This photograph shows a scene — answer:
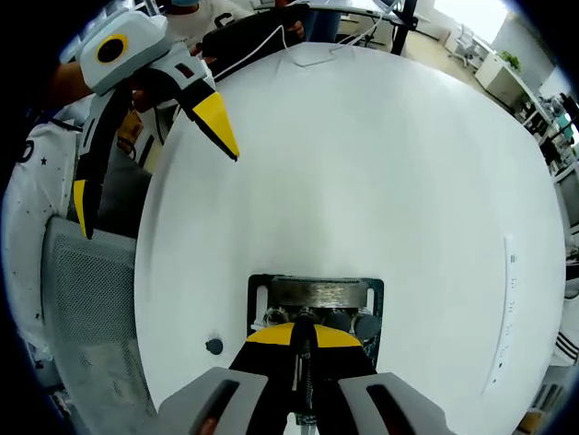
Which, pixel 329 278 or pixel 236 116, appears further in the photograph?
pixel 236 116

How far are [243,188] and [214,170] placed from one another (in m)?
0.052

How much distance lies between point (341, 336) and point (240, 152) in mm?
228

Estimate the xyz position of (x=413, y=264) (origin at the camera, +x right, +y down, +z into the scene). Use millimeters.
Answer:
(137, 51, 180)

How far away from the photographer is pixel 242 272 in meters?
0.194

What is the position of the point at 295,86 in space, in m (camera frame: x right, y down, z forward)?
(0.007, -0.216, 0.269)

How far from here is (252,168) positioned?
227 millimetres

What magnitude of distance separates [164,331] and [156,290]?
5.4 centimetres

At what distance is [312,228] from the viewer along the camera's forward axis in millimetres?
201

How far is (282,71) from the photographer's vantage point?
286 millimetres

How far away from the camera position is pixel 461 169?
207 millimetres

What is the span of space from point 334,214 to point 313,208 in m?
0.023

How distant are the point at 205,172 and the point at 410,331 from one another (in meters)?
0.312

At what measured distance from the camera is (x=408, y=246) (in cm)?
18.6

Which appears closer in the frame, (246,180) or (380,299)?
(380,299)

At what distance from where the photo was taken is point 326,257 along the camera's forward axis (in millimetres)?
191

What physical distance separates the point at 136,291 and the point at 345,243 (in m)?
0.284

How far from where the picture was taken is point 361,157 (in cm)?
22.1

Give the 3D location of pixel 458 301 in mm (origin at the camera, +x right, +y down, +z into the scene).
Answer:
(212, 102, 158)

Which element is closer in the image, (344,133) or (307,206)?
(307,206)

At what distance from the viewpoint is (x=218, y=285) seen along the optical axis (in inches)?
7.57
